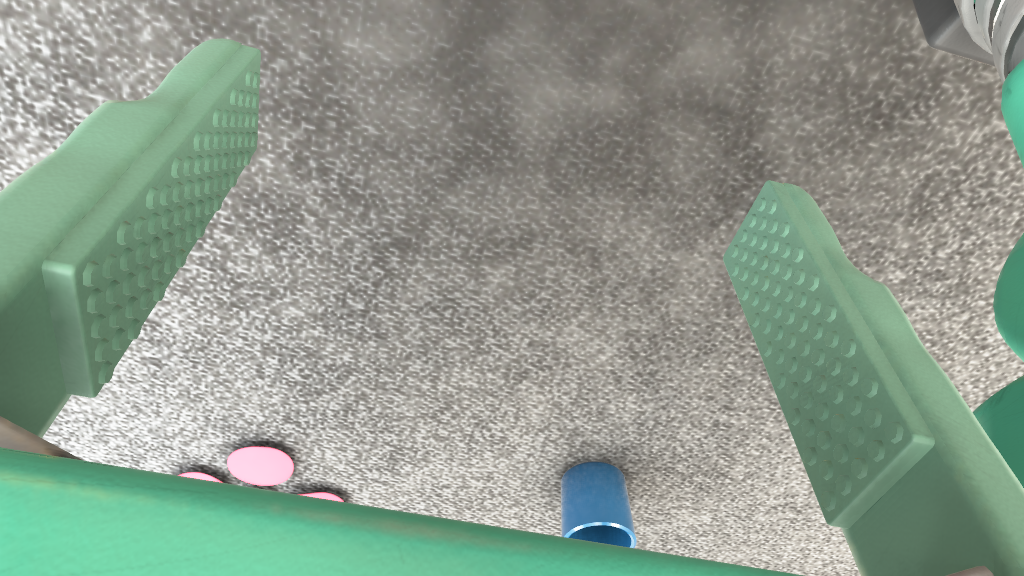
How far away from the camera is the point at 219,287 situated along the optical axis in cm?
46.8

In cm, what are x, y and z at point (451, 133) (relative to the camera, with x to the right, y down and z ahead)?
(-3.5, -8.9, 39.6)

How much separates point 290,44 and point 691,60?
0.215 m

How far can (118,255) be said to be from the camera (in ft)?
0.281

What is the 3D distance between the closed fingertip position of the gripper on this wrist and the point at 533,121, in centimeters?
25.6

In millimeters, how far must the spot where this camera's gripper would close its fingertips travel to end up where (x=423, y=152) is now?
270

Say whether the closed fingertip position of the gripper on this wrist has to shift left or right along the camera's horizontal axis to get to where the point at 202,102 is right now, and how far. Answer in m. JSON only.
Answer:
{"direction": "left", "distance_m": 0.050}

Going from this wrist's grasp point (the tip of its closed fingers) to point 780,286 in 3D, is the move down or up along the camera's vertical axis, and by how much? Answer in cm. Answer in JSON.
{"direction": "down", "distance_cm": 2.6}

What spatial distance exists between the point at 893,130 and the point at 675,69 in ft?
0.442

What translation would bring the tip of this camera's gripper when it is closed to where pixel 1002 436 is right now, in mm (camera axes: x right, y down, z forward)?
(116, 61, 19)

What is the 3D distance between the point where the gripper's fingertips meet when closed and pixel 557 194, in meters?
0.280

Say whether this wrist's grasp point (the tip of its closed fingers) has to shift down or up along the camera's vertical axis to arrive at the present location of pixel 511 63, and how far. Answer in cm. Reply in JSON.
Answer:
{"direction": "up", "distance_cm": 9.5}

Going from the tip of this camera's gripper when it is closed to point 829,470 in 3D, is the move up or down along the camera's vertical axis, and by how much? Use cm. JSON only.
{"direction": "down", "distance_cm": 5.4}

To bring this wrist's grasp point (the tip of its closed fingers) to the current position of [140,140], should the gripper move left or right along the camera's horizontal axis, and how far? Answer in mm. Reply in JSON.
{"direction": "left", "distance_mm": 52}

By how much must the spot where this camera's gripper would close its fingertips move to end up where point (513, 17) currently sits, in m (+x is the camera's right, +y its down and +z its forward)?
(0.000, -0.114, 0.211)

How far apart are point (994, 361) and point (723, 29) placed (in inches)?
13.57

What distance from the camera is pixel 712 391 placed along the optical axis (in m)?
0.529

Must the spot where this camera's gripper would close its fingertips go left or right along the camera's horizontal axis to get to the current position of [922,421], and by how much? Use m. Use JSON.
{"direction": "right", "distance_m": 0.056}

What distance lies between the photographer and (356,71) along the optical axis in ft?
1.224

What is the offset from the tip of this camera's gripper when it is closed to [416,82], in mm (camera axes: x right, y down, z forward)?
(-53, -87, 233)
